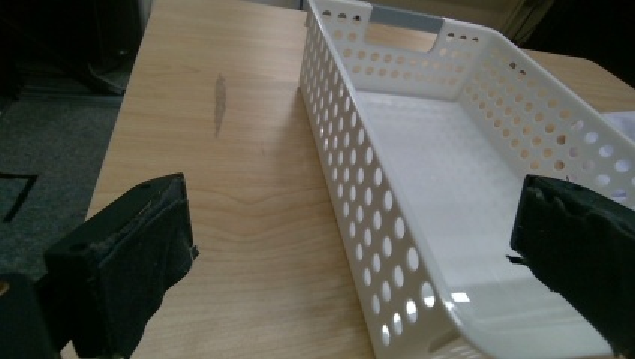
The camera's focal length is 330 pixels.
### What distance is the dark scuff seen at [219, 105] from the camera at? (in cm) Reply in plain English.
From where the picture was taken, the dark scuff seen at [219, 105] is about 27.7 centimeters away.

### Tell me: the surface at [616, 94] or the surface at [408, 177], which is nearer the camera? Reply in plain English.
Of the surface at [408, 177] and the surface at [616, 94], the one nearer the lens is the surface at [408, 177].

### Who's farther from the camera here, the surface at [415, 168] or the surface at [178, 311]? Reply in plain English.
From the camera's viewpoint, the farther of the surface at [415, 168] and the surface at [178, 311] is the surface at [415, 168].

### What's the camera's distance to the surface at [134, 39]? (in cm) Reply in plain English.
Measured from the camera, the surface at [134, 39] is 129.6 centimeters away.

